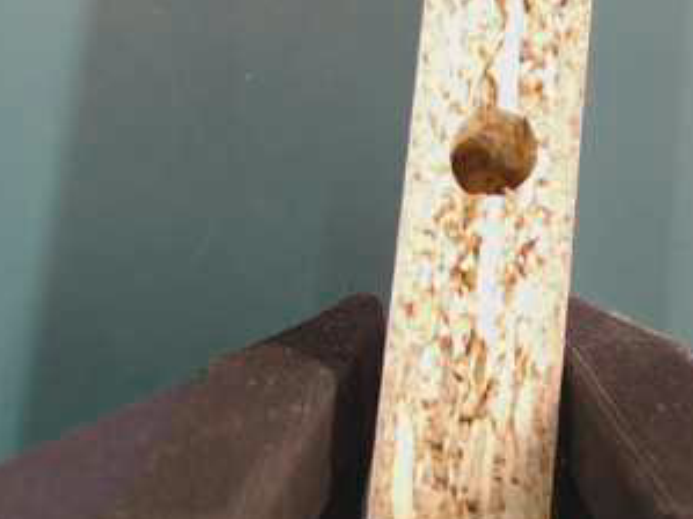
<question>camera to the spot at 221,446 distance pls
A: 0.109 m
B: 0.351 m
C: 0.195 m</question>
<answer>A</answer>
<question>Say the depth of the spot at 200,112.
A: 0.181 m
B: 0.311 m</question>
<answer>A</answer>
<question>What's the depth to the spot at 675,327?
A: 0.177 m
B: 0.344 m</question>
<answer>A</answer>
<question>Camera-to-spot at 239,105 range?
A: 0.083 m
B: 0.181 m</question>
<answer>B</answer>
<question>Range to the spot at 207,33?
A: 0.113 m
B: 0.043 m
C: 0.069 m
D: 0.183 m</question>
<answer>D</answer>
